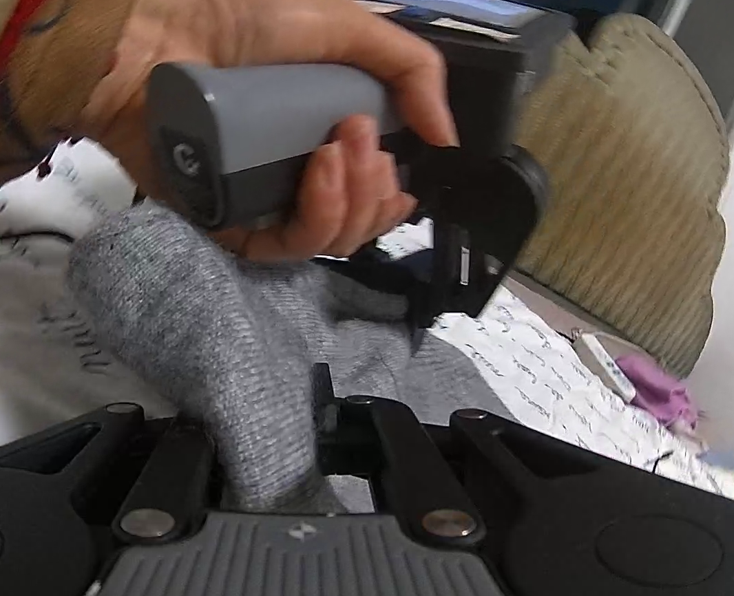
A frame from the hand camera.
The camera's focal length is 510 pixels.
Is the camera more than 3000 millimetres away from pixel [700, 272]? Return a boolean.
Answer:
False
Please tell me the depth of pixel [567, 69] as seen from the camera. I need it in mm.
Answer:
1047 millimetres.
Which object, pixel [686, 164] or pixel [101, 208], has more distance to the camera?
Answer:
Pixel [686, 164].
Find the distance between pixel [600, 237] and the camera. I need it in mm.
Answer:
1337 millimetres.
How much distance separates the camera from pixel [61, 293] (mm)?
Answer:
186 millimetres.
